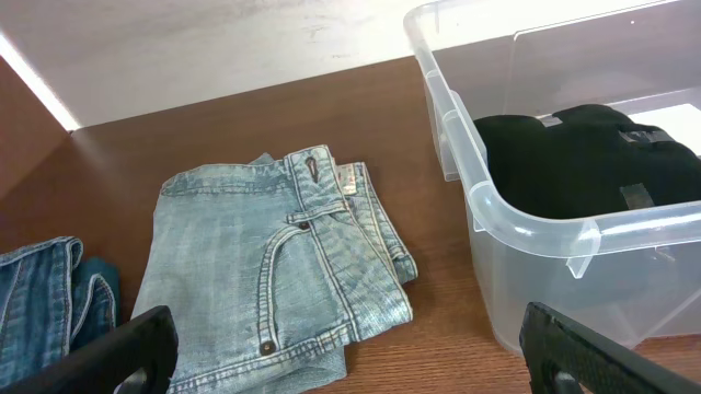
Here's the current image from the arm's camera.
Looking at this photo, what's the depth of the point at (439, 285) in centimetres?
Approximately 26.3 centimetres.
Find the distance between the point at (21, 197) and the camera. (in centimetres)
Approximately 51.0 centimetres.
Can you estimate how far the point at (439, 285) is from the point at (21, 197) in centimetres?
Approximately 60.1 centimetres.
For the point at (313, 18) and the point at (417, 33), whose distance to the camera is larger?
The point at (313, 18).
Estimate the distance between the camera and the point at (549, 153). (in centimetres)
Approximately 23.9 centimetres.
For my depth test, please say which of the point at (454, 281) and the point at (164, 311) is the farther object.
The point at (454, 281).
